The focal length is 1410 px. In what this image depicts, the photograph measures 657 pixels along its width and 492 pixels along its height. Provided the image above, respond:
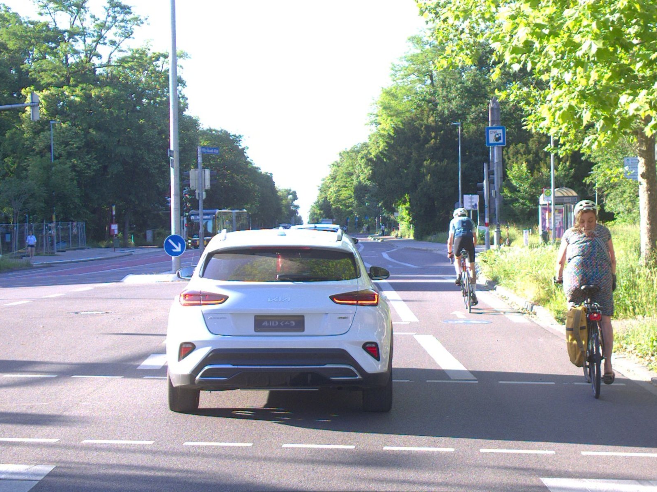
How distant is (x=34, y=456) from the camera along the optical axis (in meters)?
9.42

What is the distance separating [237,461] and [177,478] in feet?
2.32

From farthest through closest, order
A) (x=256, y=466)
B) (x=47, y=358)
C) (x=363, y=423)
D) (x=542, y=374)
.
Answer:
(x=47, y=358)
(x=542, y=374)
(x=363, y=423)
(x=256, y=466)

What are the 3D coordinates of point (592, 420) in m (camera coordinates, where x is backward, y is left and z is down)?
(-11.33, -2.13, 1.40)

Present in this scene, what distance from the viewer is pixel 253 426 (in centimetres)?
1072

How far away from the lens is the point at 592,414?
1162 centimetres

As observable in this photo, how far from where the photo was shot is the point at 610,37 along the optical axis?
1318cm

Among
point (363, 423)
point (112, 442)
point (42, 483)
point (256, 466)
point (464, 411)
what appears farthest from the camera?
point (464, 411)

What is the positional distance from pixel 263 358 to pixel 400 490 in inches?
91.8

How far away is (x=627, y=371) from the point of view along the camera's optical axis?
14884 millimetres

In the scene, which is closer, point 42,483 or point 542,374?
point 42,483

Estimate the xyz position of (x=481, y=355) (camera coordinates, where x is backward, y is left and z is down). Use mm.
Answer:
(-16344, -1778, 1271)

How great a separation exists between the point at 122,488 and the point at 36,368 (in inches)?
272

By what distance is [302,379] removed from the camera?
33.9 ft

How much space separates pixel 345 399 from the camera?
10927 millimetres

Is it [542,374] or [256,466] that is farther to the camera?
[542,374]

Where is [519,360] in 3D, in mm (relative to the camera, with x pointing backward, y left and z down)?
(-15872, -2155, 1288)

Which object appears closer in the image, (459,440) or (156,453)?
(156,453)

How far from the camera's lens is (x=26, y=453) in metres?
9.46

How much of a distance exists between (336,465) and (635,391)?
16.2 ft

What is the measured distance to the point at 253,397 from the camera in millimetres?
10496

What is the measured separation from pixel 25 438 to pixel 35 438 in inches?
2.8

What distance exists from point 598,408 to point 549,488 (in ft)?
12.1
